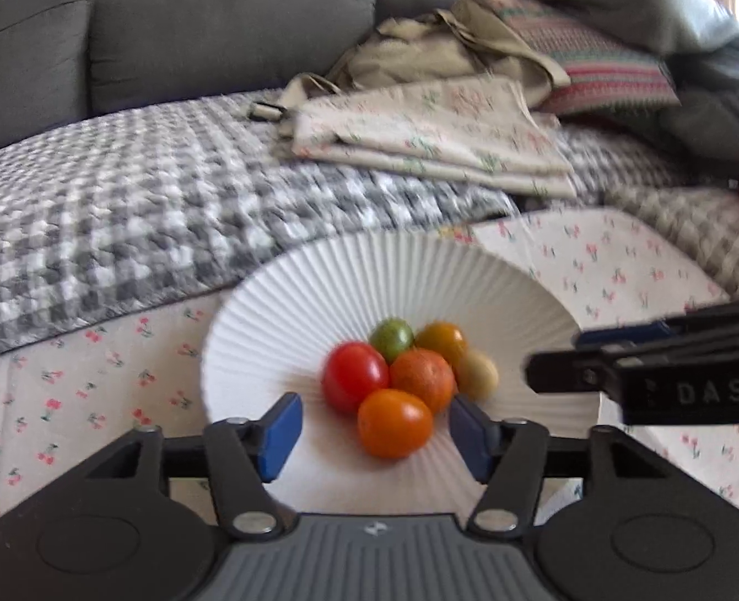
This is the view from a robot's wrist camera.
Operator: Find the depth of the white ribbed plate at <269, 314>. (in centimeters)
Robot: 24.2
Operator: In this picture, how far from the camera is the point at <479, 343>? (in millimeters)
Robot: 253
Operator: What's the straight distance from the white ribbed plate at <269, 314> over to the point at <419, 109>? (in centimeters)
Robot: 37.9
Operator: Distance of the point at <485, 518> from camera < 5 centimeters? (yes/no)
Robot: No
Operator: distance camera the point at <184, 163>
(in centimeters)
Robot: 35.2
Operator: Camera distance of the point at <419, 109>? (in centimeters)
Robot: 49.1
